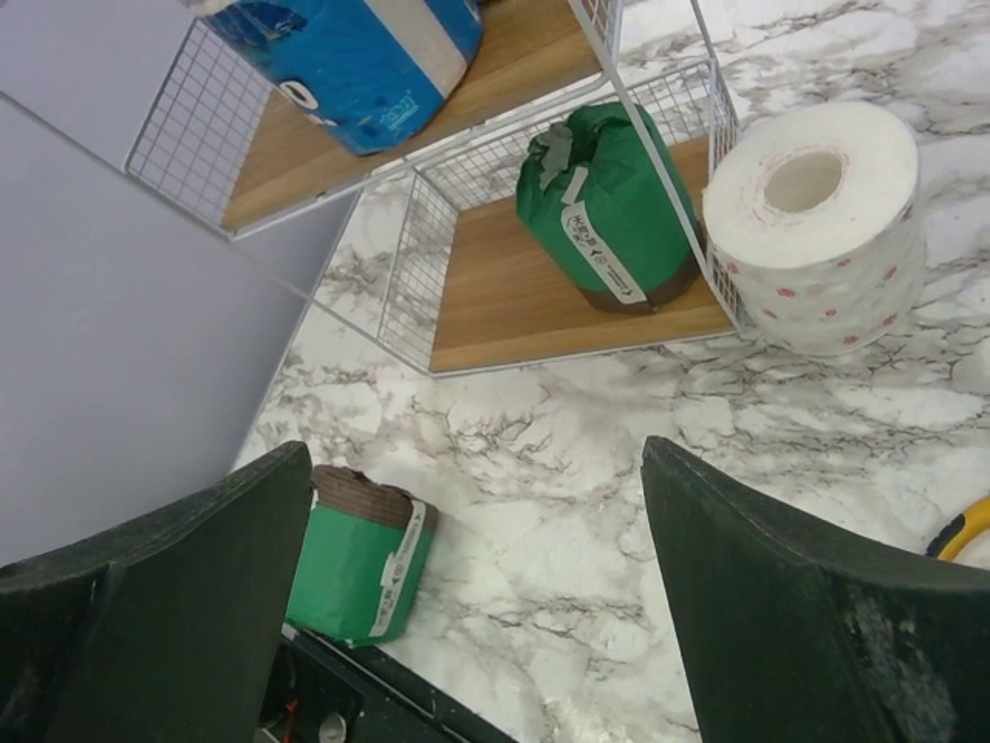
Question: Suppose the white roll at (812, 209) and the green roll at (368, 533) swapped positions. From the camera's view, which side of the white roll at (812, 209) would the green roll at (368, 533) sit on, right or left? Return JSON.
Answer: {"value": "right"}

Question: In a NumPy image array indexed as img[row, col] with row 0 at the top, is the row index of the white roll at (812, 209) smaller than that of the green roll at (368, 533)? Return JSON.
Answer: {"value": "yes"}

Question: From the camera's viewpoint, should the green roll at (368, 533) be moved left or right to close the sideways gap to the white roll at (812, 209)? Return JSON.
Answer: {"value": "right"}

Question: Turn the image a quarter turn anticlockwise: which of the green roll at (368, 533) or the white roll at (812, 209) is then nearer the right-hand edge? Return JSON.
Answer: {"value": "the green roll"}

